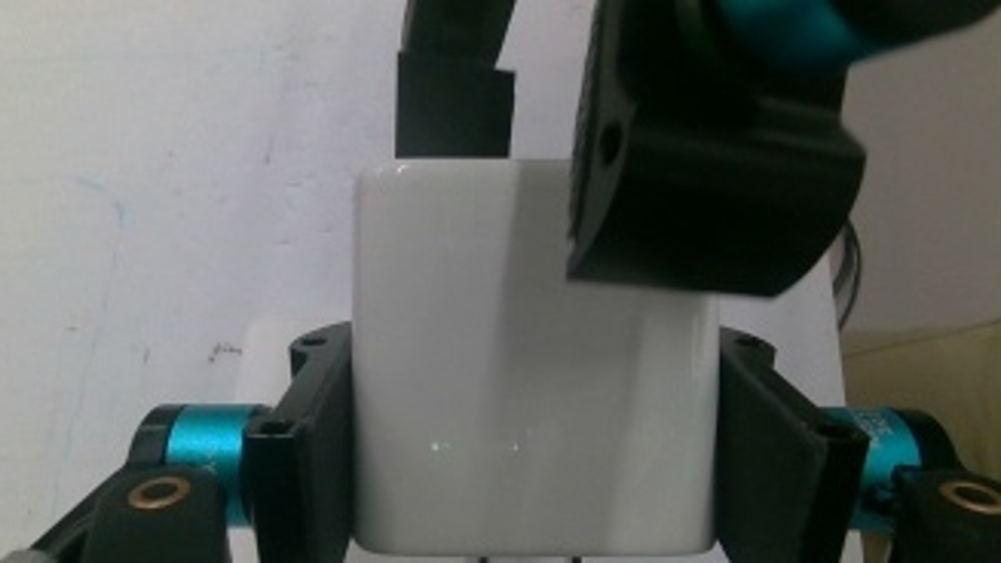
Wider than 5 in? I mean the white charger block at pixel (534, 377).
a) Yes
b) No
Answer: b) No
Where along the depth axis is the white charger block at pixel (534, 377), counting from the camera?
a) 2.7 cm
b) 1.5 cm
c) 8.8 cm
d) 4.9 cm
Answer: c) 8.8 cm
